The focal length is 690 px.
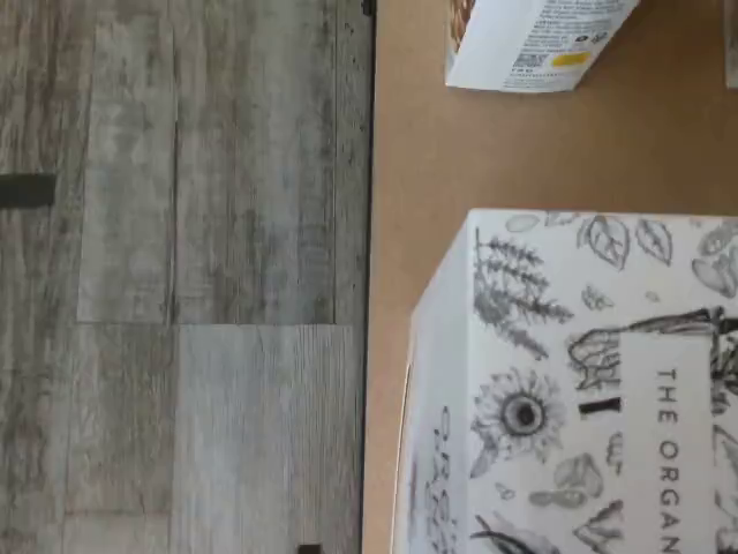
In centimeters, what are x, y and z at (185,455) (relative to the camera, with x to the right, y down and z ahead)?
(-10.0, 8.5, 36.0)

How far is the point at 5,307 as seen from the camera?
1.204 ft

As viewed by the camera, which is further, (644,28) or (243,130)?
(243,130)

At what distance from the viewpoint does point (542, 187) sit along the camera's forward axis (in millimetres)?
307

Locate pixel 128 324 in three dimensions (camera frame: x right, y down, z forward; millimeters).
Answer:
(-132, 19, 368)

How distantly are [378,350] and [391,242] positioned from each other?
0.155 ft

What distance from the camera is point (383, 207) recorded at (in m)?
0.306

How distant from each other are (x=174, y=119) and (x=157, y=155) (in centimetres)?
2.2

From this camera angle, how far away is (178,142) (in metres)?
0.382

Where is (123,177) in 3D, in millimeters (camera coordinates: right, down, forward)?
(-138, -61, 379)

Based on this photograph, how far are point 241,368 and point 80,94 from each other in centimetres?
17.5

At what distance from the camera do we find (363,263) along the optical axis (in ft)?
1.237

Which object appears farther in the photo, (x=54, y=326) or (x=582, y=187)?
(x=54, y=326)

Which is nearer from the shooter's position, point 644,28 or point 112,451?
point 644,28

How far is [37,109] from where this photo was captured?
382 mm

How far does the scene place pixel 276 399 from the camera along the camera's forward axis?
1.200 ft

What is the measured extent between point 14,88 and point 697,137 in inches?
13.86

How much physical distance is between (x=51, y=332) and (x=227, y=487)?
12.3cm

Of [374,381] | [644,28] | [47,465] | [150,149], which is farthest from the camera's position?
[150,149]

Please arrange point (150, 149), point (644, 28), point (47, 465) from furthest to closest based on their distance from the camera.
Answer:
point (150, 149), point (47, 465), point (644, 28)

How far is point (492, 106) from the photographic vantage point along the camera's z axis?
12.26 inches

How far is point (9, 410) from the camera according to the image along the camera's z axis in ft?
1.181

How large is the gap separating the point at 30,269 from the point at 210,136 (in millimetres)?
118
